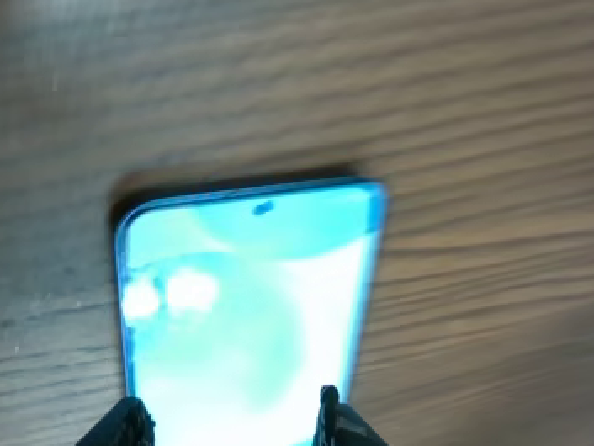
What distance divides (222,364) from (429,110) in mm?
97

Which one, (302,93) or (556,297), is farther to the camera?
(556,297)

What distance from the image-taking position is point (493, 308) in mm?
226

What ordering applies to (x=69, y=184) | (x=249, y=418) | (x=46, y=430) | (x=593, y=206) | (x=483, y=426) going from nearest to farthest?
(x=69, y=184), (x=46, y=430), (x=249, y=418), (x=593, y=206), (x=483, y=426)

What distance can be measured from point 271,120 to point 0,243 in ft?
0.240

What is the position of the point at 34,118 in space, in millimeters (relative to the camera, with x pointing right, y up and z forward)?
(-57, 23, 115)

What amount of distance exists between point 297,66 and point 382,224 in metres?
0.061

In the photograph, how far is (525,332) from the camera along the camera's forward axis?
246mm

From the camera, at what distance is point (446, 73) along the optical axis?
0.527ft

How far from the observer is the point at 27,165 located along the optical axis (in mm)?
118

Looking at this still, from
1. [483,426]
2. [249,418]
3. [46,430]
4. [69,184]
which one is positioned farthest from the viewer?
[483,426]

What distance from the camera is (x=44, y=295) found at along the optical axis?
5.28 inches

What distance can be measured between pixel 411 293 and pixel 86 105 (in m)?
0.129

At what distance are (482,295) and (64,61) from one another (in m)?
0.172

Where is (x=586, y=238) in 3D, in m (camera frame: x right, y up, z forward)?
(0.116, -0.006, 0.232)

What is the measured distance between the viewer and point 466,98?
0.553 ft

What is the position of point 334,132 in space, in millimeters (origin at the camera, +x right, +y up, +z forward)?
(10, 25, 152)

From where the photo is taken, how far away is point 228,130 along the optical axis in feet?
0.451

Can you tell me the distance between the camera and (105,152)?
125mm

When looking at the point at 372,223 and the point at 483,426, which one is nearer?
the point at 372,223

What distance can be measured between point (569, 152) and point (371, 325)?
0.092 metres

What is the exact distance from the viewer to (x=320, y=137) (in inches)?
5.93
